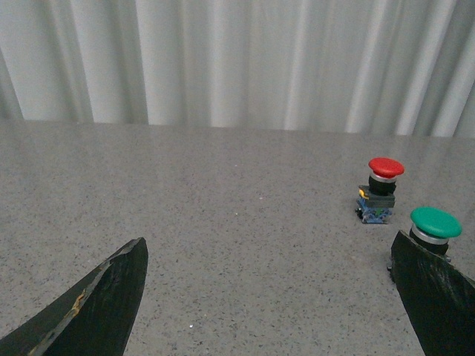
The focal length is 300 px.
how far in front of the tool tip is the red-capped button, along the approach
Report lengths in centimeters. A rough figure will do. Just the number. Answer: 22
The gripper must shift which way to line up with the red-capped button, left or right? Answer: right
